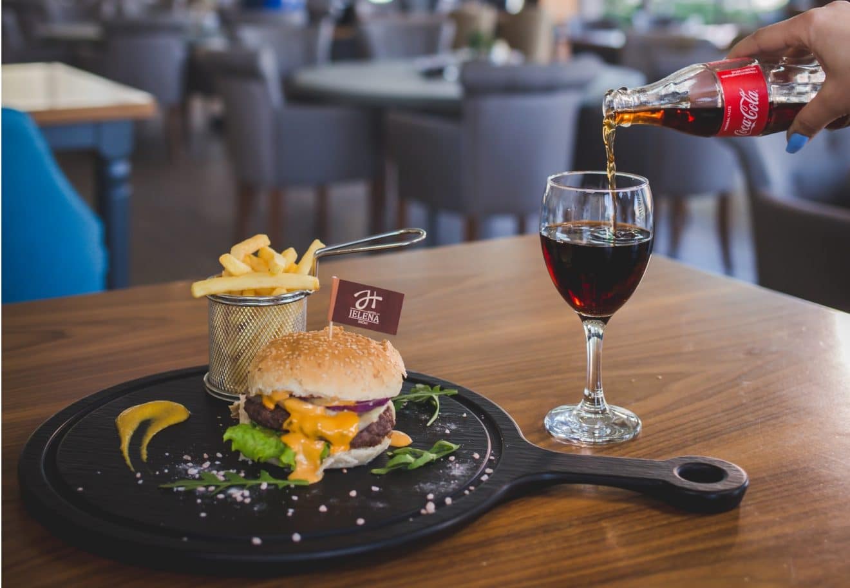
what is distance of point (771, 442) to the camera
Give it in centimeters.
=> 92.0cm
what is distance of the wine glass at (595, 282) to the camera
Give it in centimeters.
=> 92.8cm
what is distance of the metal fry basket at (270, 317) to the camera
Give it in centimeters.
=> 96.1cm
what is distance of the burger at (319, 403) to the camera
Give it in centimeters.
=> 86.3cm
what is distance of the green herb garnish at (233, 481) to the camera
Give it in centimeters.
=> 82.1cm
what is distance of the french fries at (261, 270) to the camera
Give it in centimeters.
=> 97.0cm
